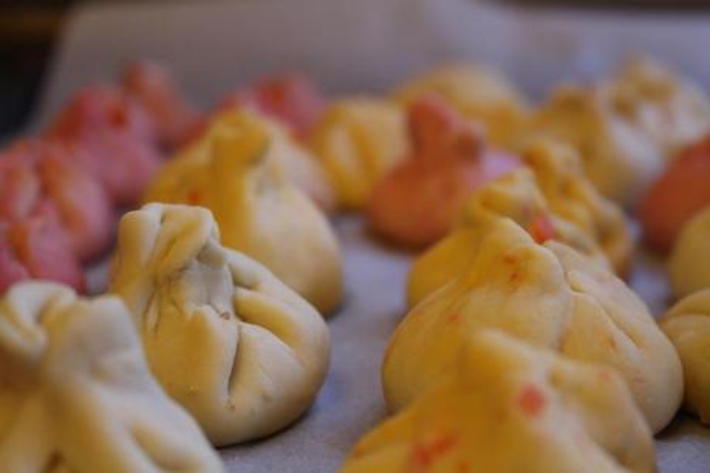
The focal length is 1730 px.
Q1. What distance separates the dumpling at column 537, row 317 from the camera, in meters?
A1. Approx. 0.330 meters.

